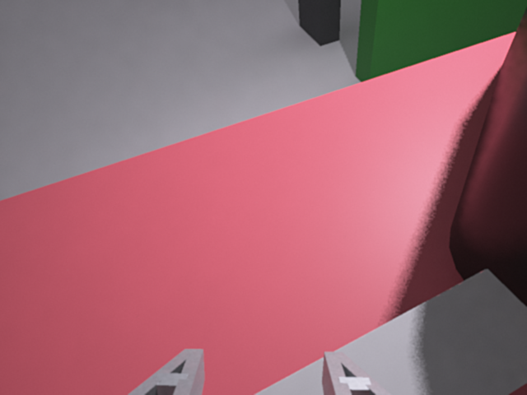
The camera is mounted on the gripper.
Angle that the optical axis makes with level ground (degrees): 50
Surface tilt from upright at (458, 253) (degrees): 0
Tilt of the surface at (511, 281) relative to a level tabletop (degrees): 90
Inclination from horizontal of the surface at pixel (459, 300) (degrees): 0
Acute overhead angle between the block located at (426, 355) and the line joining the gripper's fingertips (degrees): 26
